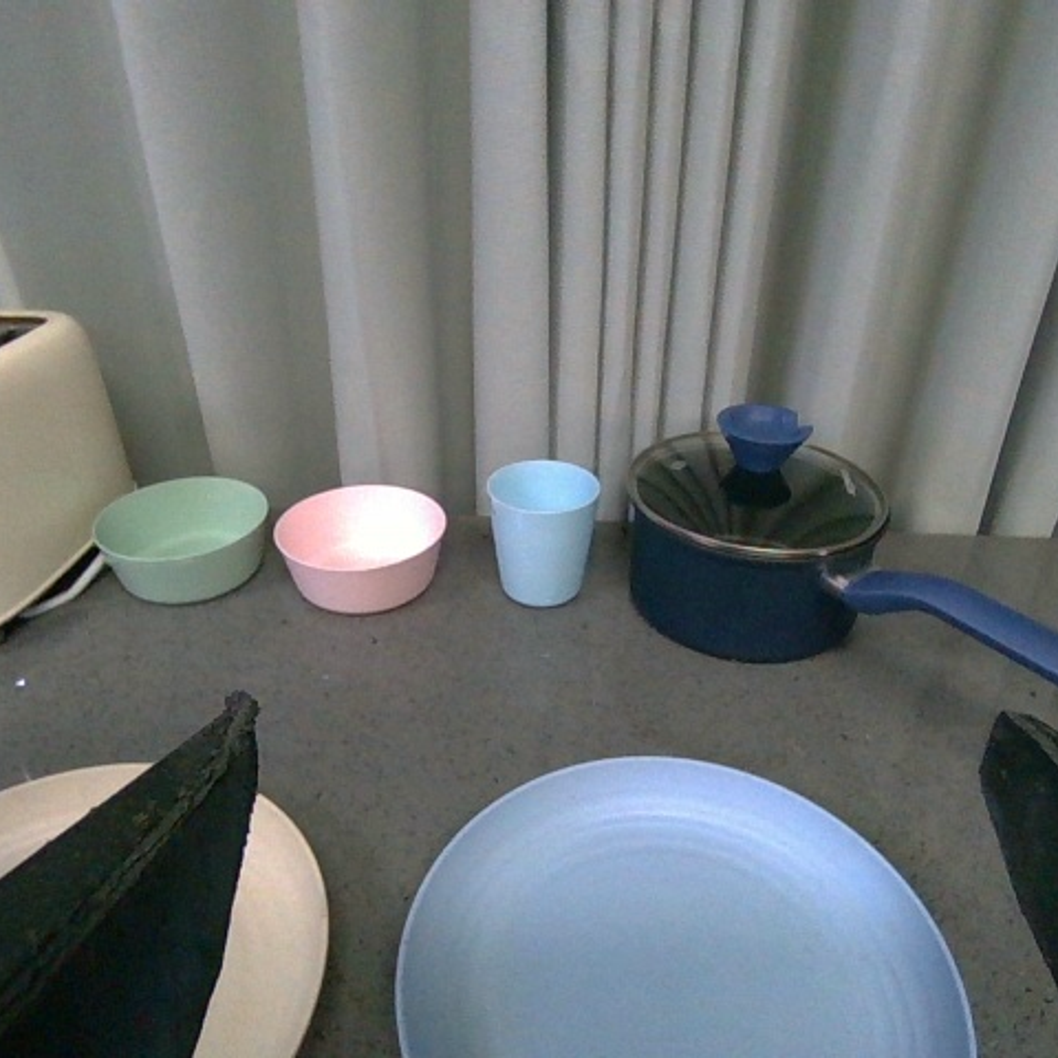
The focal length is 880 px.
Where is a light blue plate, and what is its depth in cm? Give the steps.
Pixel: (684, 929)
Opposite edges: (413, 907), (924, 907)
Size in pixels = 924 - 413 = 511 px
True size ≈ 21.8 cm
Depth = focal length · true size / size in pixels = 880 · 21.8 / 511 = 37.5 cm
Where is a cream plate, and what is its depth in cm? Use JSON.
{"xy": [276, 935], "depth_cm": 35.9}
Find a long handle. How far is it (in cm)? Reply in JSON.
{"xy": [992, 642], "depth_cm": 44.3}
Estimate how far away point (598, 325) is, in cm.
62.4
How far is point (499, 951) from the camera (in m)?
0.368
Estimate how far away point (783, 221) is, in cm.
60.6
